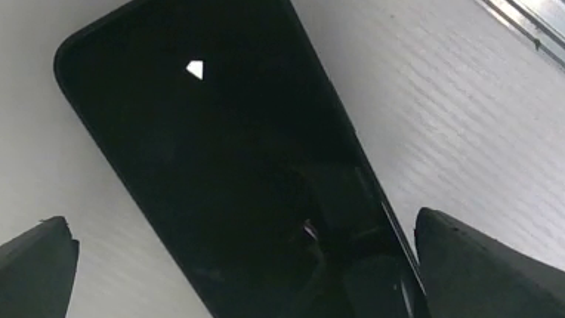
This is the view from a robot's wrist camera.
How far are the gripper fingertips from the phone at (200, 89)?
Around 0.043 metres to the phone at (200, 89).
